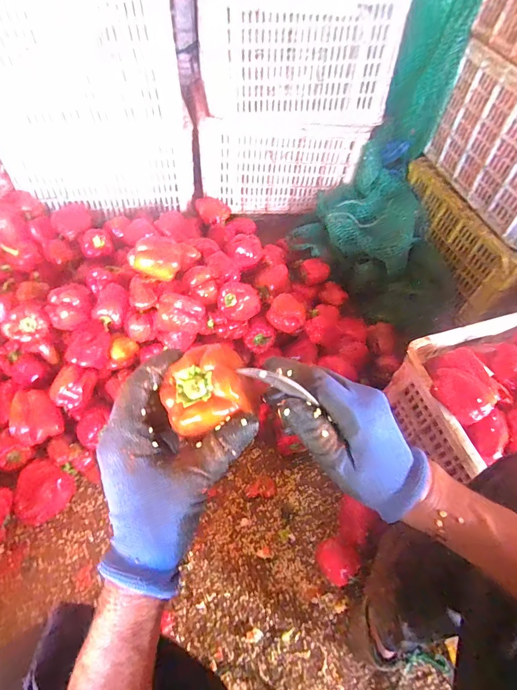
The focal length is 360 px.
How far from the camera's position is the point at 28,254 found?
1.011 metres

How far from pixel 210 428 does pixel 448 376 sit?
508 mm

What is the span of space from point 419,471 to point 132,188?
1147mm

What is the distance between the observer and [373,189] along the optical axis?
1193mm

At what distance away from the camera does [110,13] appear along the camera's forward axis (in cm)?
77.3

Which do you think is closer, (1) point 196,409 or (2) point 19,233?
(1) point 196,409

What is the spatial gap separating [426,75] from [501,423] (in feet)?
3.230

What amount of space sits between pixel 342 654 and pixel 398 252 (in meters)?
0.973

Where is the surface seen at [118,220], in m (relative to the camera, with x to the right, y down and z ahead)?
(-0.404, -0.357, 1.048)

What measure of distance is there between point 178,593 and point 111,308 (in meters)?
0.605

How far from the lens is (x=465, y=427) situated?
0.594 m

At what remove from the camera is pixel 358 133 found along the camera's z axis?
113.4 centimetres

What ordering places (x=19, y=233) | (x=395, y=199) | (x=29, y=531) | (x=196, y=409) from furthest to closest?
(x=395, y=199), (x=19, y=233), (x=29, y=531), (x=196, y=409)

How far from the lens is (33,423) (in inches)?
29.67

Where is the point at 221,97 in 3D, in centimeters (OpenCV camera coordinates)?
(-10.6, -69.9, 103.1)

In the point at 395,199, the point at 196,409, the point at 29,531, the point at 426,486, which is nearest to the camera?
the point at 196,409

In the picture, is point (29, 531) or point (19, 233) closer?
point (29, 531)

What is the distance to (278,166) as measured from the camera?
3.929ft

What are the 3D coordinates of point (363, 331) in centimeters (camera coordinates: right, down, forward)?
(29.6, -3.7, 102.7)

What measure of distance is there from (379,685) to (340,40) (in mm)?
1420

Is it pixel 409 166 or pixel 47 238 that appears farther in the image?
pixel 409 166

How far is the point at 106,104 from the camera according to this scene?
925 millimetres

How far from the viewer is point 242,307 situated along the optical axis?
80.4cm
